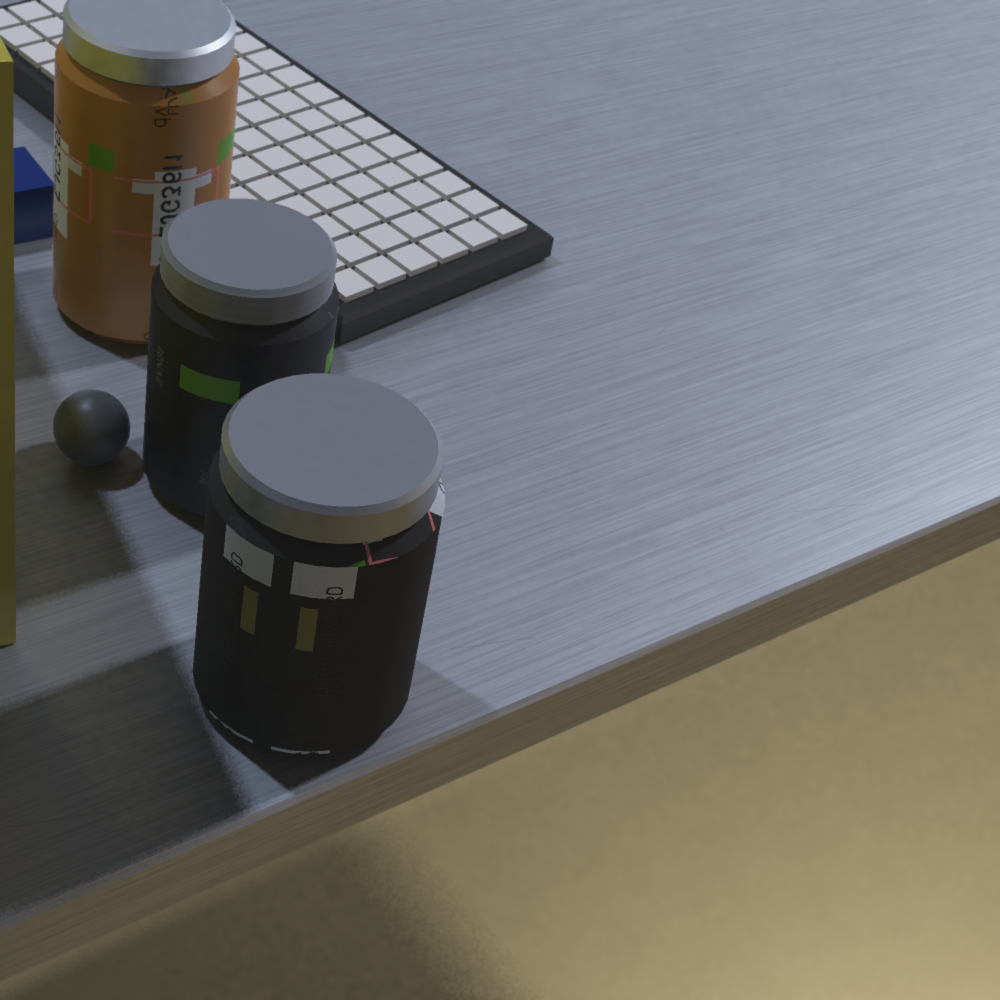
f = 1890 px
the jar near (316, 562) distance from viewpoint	22 in
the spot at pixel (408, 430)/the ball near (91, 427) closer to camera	the spot at pixel (408, 430)
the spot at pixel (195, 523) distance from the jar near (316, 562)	6 in
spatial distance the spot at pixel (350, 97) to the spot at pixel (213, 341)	14 in
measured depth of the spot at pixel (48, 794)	24 in
